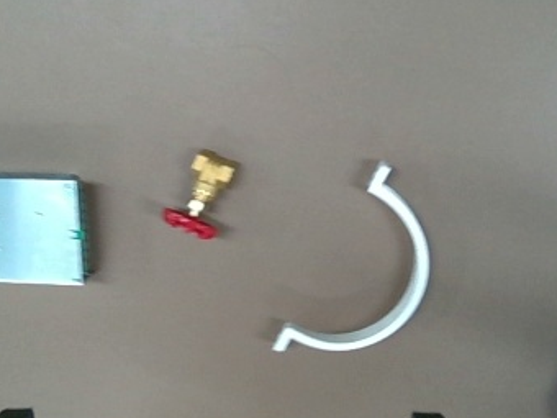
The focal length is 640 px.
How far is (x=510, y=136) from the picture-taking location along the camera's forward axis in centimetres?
55.7

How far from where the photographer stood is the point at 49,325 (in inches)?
24.82

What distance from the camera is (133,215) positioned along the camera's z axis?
1.965 ft

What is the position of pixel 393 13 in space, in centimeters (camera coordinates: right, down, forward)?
(9.8, -16.6, 54.2)

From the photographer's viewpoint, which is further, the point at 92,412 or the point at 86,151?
the point at 92,412

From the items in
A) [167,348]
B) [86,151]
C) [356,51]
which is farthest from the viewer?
[167,348]

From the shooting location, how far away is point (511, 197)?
56.8 centimetres

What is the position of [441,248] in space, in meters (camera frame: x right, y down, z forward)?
(0.148, 0.036, 0.583)

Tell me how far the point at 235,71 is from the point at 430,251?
9.46 inches

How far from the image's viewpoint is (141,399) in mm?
640

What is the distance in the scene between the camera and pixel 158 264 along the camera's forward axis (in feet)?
2.00

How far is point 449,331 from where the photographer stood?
59.9 cm

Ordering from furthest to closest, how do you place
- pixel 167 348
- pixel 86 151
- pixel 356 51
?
pixel 167 348
pixel 86 151
pixel 356 51

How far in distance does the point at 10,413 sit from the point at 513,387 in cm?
55.0

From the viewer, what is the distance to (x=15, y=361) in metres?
0.64

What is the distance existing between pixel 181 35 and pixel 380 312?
0.31 meters

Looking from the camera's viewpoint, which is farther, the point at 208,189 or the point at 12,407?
the point at 12,407

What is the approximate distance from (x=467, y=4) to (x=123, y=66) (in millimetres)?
304

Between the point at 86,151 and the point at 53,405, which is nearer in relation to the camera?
the point at 86,151

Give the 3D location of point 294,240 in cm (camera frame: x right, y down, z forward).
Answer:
(1.4, 2.9, 59.2)

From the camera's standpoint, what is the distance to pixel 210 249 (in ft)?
1.97

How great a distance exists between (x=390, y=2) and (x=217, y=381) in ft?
1.28

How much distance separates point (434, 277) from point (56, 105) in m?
0.38
